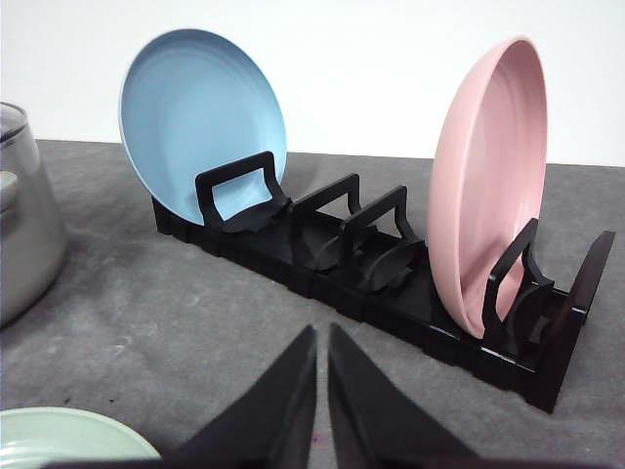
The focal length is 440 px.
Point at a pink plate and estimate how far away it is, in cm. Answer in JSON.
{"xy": [489, 163], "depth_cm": 35.0}
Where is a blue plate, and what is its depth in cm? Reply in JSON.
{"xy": [200, 109], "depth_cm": 46.6}
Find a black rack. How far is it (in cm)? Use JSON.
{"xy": [372, 274], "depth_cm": 36.0}
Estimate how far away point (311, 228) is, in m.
0.47
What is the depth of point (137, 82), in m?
0.40
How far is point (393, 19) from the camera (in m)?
0.62
